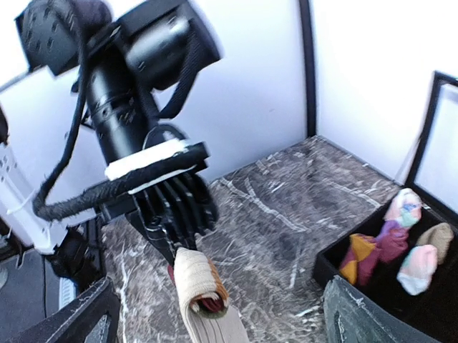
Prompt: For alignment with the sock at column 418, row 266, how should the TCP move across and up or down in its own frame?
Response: It's 0.283 m to the right and 0.146 m down.

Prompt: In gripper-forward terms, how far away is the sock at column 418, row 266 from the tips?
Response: Looks like 0.112 m.

